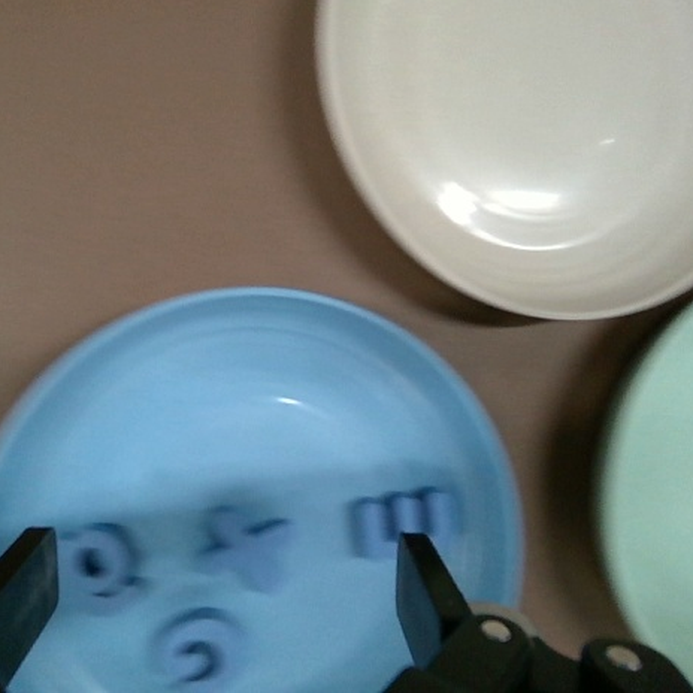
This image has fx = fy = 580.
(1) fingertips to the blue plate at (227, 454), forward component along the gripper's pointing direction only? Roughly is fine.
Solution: Still 6 cm.
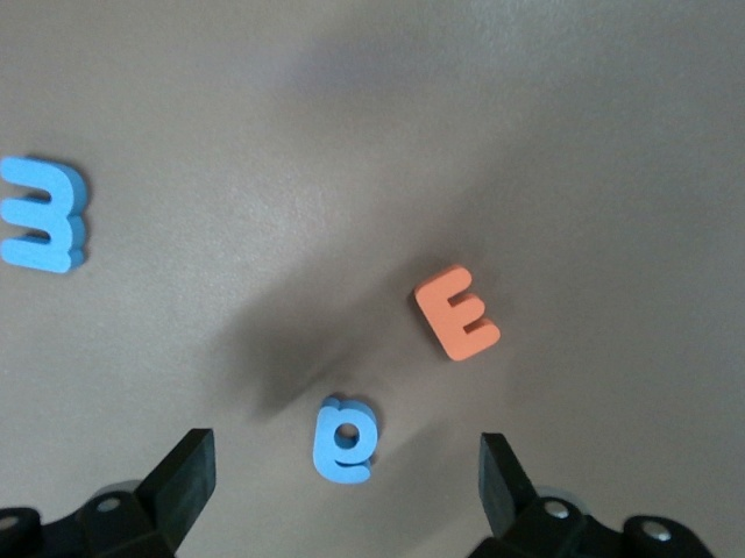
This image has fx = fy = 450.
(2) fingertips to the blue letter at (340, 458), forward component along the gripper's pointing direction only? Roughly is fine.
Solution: Still 1 cm.
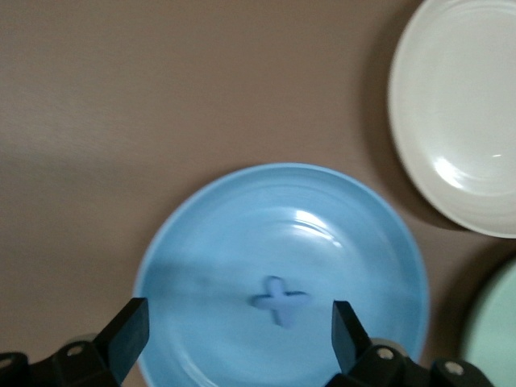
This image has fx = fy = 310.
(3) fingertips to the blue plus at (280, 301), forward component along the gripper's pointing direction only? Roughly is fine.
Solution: Still 5 cm.
